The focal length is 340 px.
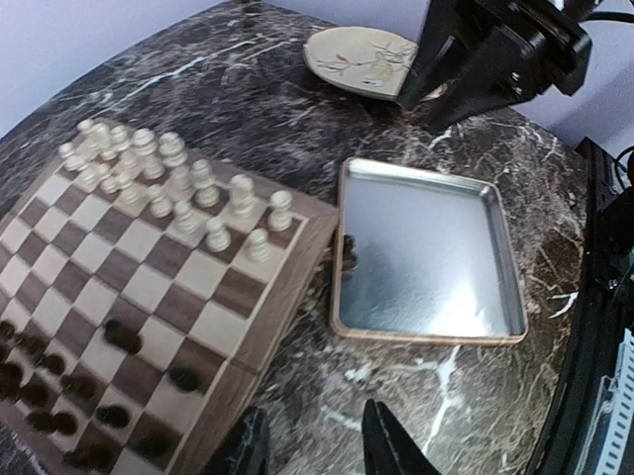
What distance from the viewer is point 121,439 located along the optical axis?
169 mm

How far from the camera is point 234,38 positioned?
45.8 centimetres

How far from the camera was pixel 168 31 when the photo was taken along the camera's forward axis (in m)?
0.469

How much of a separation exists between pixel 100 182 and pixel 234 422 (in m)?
0.233

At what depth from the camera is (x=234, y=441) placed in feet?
0.228

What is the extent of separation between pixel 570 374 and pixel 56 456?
1.385ft

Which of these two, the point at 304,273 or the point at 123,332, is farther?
the point at 304,273

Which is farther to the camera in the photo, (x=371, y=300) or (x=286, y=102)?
(x=286, y=102)

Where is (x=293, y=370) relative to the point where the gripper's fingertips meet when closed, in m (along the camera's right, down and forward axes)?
(-0.013, 0.039, 0.137)

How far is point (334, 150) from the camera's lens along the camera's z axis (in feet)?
1.119

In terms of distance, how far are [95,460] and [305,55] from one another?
0.464 meters

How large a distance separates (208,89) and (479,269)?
1.197ft

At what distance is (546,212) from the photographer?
329mm

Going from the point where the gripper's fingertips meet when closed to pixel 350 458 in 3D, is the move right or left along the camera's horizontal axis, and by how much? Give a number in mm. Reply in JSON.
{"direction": "right", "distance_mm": 26}

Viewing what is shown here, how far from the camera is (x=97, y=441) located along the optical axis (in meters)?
0.164

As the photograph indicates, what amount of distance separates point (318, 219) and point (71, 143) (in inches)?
10.86

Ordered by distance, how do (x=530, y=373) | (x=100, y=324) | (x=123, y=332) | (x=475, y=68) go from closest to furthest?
(x=475, y=68) → (x=123, y=332) → (x=100, y=324) → (x=530, y=373)

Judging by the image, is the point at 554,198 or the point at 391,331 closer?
the point at 391,331

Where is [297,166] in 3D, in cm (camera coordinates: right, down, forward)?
(-1.1, -7.0, 32.5)

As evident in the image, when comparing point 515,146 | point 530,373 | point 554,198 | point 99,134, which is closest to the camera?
point 530,373

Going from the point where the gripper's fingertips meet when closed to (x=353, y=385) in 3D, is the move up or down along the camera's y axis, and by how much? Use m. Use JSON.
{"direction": "down", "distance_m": 0.051}

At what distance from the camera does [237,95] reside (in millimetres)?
377

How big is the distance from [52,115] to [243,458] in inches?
19.24

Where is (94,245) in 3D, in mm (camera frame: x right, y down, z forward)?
(-171, 6, 236)

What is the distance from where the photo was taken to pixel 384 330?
0.248m

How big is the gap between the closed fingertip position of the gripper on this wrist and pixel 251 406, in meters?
0.142

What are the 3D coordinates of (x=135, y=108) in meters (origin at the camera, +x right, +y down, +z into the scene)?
(-0.212, -0.159, 0.358)
